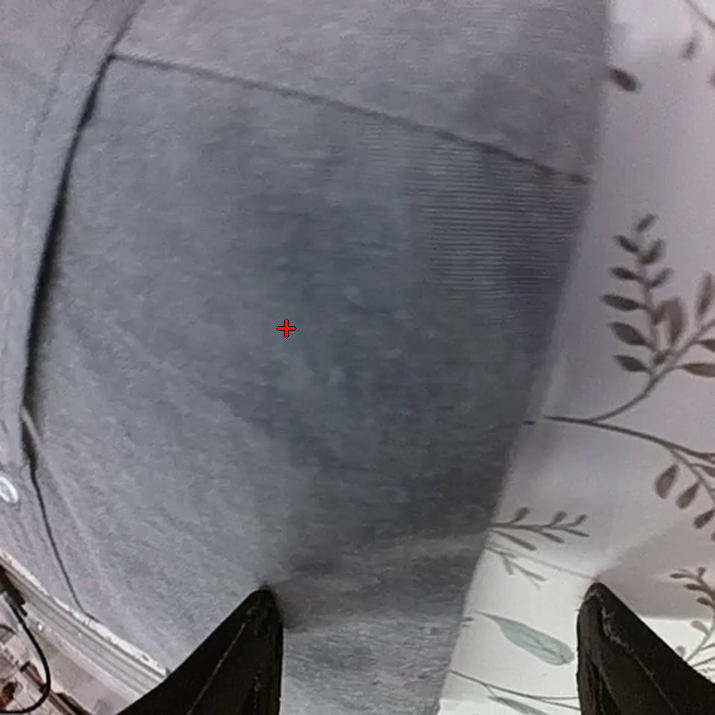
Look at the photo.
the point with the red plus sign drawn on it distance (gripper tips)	6.2 cm
